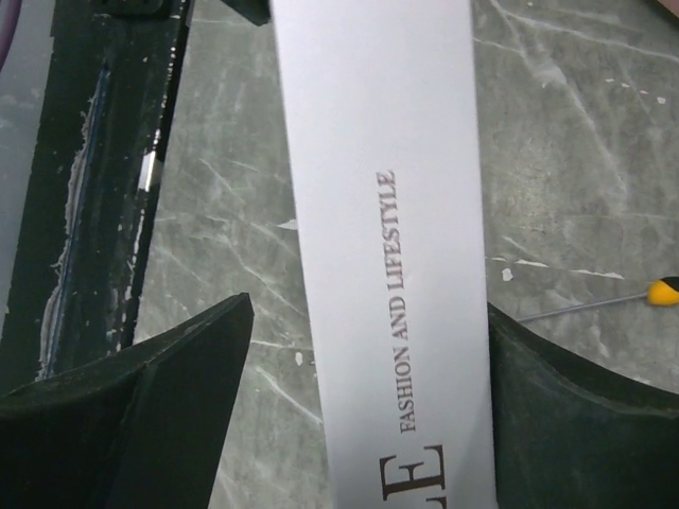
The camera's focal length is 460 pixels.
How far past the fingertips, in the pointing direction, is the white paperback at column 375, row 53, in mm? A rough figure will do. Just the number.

11

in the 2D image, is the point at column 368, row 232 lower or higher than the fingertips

higher

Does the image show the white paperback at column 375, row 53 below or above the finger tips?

above

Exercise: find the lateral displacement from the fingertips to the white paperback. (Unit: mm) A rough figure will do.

6 right

